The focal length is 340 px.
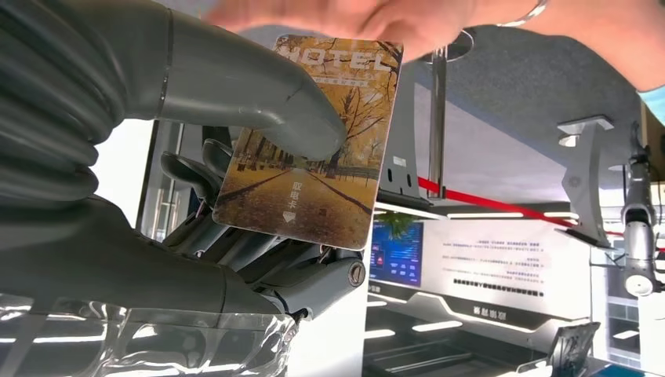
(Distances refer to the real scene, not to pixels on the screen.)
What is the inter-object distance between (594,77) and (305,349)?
323.4cm

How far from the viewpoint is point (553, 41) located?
1846mm

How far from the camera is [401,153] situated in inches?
49.65

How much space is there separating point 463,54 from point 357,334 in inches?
119.37

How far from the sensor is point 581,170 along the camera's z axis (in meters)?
2.728

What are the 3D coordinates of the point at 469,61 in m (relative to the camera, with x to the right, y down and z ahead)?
(0.873, -0.828, 2.117)

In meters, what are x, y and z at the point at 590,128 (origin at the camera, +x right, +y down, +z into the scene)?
(2.134, -0.532, 2.752)

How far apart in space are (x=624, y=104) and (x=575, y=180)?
0.636 metres

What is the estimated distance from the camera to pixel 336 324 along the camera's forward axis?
3605 mm

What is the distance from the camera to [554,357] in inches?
157.63

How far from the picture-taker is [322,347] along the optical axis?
347.1cm

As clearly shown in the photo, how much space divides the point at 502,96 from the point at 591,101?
63.3 cm

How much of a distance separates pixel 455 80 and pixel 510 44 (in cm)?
47.9

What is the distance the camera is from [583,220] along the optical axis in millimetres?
2677

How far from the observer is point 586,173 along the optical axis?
8.796 ft

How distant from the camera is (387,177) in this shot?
1182 millimetres

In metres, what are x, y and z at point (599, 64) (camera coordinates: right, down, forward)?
(1.619, -0.773, 2.014)
